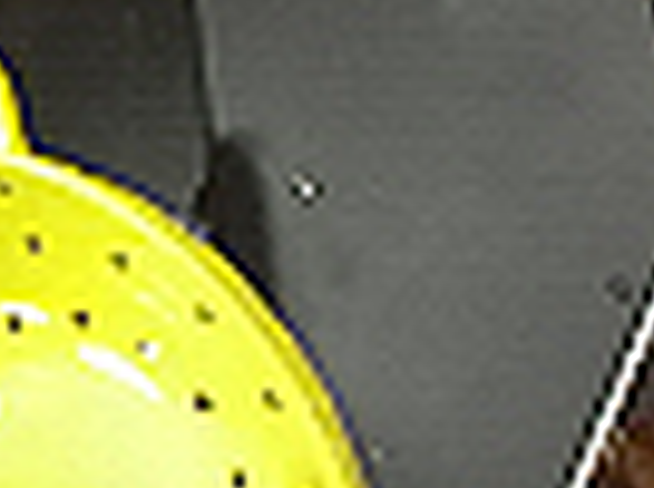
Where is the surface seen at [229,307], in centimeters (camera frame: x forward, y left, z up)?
(13.0, 1.5, -0.9)

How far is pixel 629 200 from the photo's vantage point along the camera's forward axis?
0.404 metres

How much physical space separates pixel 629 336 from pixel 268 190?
0.176m

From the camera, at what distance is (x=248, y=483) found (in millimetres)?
140

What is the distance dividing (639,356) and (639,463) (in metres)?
0.323

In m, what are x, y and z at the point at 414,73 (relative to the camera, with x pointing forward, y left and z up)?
(0.433, -0.041, 0.083)

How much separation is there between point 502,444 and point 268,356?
0.969ft

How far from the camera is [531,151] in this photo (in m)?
0.415

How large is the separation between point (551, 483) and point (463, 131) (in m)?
0.158

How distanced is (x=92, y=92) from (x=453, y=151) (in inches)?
8.96

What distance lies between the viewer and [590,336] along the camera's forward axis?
15.83 inches

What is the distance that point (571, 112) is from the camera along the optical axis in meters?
0.413

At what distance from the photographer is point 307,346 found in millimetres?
435

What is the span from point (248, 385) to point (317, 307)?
0.984 ft

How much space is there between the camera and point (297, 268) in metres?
0.441

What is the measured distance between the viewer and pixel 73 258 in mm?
135

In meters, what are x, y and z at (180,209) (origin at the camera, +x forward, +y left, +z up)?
(0.483, 0.081, 0.019)

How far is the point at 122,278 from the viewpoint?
13.4 centimetres
